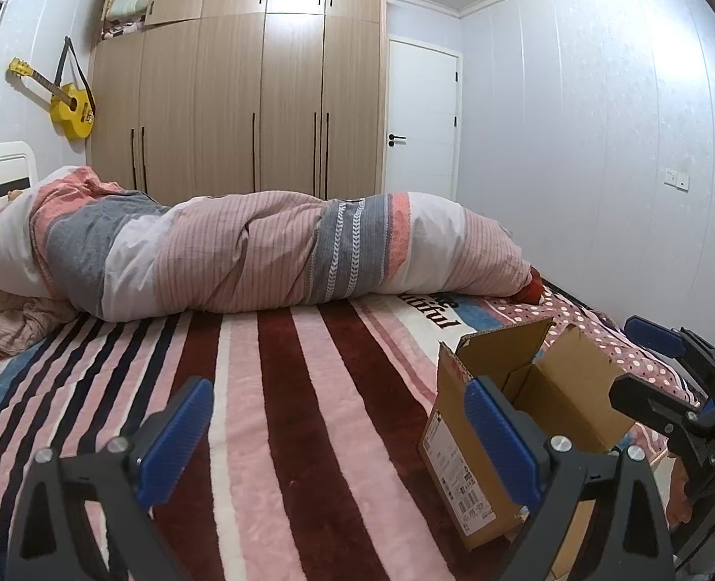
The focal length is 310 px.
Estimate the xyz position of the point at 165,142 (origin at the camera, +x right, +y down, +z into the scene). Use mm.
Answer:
(-1245, -979, 1584)

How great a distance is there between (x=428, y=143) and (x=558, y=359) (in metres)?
2.865

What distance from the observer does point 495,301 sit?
2.359ft

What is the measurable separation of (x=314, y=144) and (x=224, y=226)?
1.622m

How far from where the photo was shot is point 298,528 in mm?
244

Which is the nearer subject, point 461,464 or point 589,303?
point 461,464

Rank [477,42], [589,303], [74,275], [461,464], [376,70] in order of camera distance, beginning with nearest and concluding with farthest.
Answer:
[461,464] → [74,275] → [589,303] → [376,70] → [477,42]

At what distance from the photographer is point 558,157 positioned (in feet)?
5.606

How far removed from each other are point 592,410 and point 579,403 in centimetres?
1.8

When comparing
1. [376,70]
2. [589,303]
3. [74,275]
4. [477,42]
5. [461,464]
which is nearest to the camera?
[461,464]

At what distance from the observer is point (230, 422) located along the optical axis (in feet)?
1.187

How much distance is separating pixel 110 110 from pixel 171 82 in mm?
480

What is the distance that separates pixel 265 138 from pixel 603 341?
2.050 m

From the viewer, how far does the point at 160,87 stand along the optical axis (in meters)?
1.402

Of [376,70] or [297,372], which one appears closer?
[297,372]

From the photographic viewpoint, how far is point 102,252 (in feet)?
1.525

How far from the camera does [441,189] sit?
9.696 feet

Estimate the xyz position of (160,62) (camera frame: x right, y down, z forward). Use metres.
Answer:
(-1.264, -1.514, 1.314)

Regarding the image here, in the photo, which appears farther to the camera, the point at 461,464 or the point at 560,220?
the point at 560,220

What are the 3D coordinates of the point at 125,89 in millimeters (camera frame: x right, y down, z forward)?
(-1521, -1349, 1302)

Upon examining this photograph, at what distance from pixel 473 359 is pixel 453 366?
52 mm

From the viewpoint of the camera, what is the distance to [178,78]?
142.0cm

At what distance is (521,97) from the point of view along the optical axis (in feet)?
6.121
